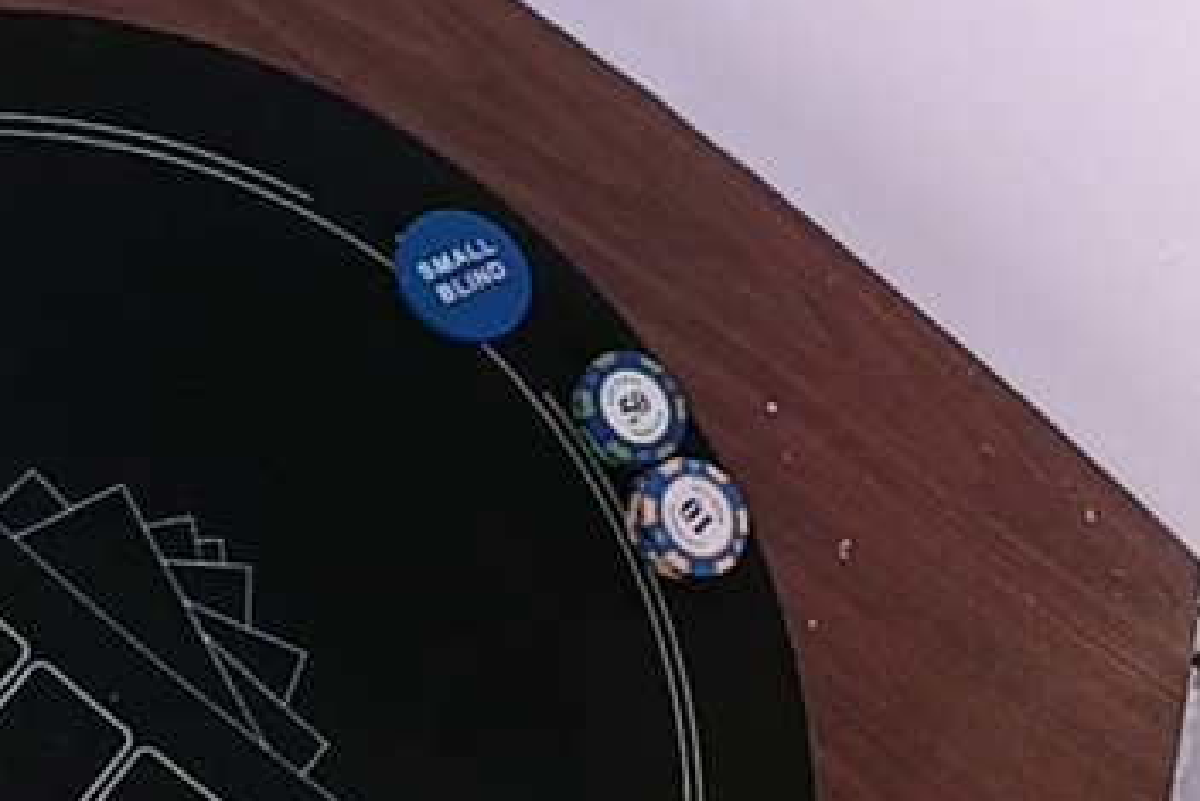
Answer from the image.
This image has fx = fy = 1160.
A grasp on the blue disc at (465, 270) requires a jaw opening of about 4.8 centimetres.
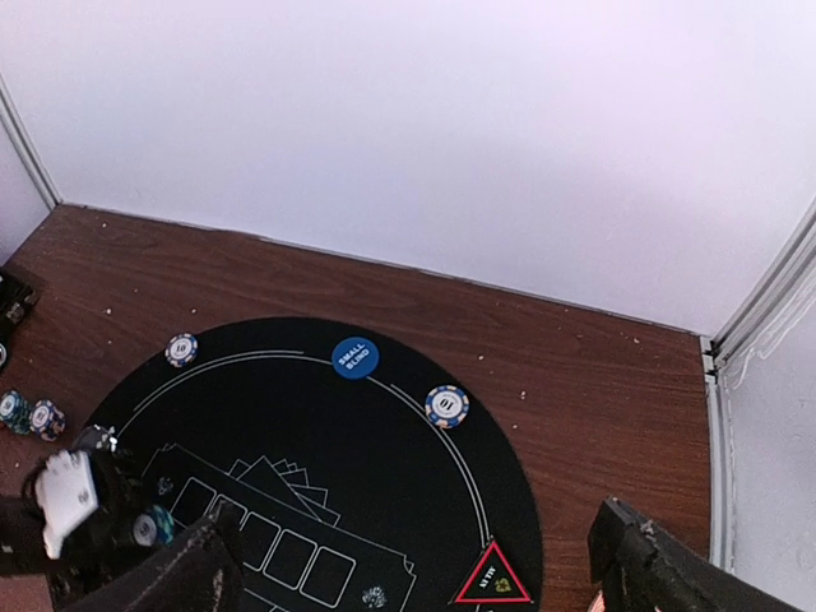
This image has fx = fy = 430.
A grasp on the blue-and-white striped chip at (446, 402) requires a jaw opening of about 4.0 centimetres.
